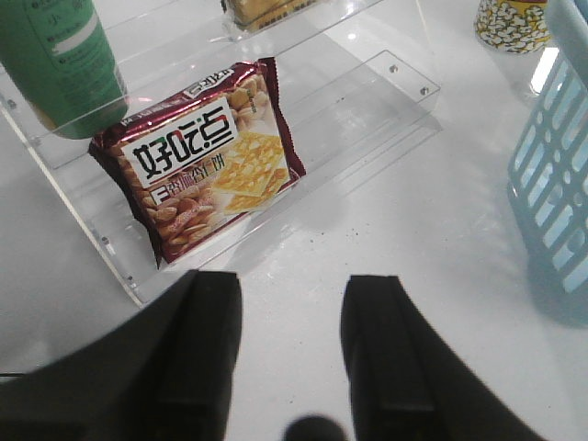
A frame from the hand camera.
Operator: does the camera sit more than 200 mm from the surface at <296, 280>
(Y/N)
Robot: Y.
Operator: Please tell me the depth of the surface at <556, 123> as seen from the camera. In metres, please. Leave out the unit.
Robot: 0.327
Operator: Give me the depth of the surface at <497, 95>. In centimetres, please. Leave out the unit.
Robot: 49.4
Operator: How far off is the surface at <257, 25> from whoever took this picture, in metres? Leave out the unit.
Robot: 0.370
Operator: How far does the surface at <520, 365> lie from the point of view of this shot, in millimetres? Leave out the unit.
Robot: 337
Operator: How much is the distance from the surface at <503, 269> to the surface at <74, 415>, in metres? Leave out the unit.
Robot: 0.380
